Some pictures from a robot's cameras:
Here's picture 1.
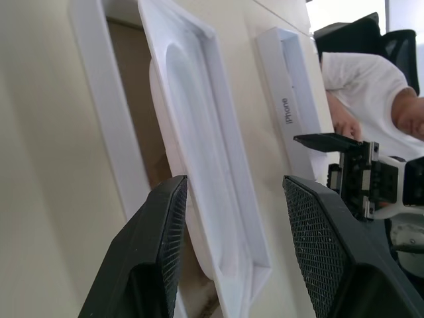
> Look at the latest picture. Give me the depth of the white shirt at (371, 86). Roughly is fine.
34 inches
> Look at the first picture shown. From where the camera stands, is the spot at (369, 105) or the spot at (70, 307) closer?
The spot at (70, 307)
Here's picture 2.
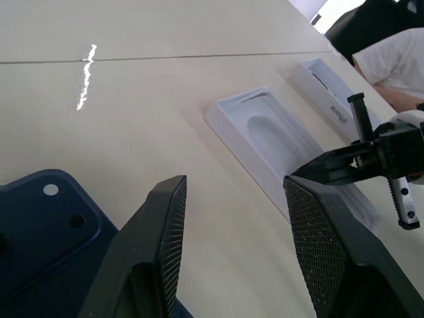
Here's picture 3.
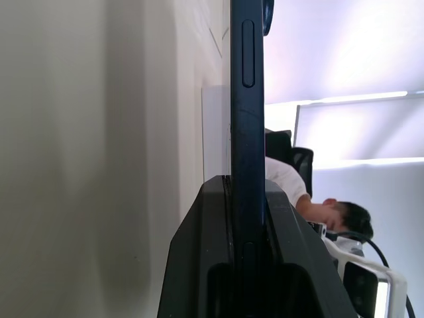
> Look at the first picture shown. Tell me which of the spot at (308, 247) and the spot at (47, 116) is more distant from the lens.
The spot at (47, 116)
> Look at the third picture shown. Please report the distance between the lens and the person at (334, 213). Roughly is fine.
35 inches
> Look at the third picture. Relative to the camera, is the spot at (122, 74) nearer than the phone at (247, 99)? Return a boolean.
False
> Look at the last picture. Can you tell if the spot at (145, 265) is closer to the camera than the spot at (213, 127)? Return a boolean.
True
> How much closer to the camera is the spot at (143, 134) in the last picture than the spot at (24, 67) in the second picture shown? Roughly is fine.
2 inches
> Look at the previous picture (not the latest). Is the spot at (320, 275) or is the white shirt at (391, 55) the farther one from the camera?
The white shirt at (391, 55)
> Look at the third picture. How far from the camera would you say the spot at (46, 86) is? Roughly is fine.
3 inches
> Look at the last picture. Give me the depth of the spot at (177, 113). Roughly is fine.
7 inches
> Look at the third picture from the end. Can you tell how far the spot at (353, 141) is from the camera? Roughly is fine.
10 inches
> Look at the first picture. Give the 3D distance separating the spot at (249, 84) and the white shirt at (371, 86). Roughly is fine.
31 inches
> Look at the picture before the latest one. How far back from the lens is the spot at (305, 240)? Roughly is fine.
3 inches
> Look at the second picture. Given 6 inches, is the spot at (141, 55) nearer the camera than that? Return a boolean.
False
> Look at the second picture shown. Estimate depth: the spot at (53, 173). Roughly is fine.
5 inches
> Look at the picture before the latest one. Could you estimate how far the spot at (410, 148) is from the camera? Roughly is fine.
8 inches
